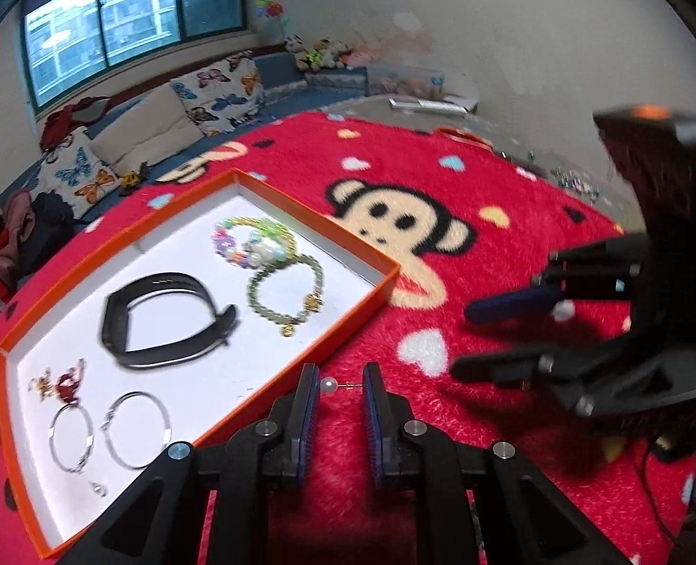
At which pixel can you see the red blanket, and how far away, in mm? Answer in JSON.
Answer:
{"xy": [436, 297], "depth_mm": 189}

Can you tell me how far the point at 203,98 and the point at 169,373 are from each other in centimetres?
175.8

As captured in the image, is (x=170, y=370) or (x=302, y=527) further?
(x=170, y=370)

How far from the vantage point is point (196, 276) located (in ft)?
0.640

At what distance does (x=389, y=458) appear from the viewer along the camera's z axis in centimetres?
6.8

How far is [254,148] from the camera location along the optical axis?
34.7 centimetres

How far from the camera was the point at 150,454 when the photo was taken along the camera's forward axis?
11.1 centimetres

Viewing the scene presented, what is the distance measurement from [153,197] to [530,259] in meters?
0.398

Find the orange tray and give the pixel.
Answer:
(293, 373)

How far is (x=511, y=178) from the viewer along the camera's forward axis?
0.974 ft

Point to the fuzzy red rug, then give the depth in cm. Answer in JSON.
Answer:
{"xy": [483, 418], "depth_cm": 13.4}

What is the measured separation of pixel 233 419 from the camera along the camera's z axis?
0.109m

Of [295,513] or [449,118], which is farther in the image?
[449,118]

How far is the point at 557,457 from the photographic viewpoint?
0.109m

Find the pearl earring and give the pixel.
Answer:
(328, 385)

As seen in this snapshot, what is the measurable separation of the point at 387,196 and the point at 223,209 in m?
0.152

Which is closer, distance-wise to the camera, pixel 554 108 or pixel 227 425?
pixel 227 425

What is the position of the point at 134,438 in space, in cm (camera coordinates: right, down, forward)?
(-12.1, 8.7, 11.5)

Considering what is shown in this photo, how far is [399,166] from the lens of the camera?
30.0 centimetres

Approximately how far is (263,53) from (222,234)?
7.604 ft

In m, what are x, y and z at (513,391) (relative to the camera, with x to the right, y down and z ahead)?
(0.097, 0.062, 0.142)
